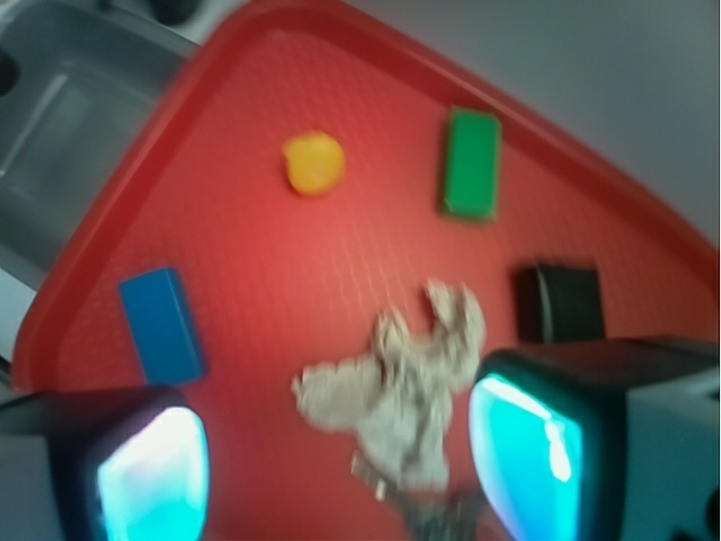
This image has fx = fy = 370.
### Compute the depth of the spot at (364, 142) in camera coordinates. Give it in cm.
Close to 21.7 cm.

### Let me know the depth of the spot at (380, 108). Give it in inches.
About 8.6 in from the camera.

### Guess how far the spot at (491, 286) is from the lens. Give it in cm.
It's 21.4 cm away.

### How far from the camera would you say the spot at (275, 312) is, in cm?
Depth: 20.2 cm.

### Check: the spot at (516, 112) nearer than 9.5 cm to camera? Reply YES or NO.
NO.

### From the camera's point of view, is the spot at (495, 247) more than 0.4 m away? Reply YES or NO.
NO.

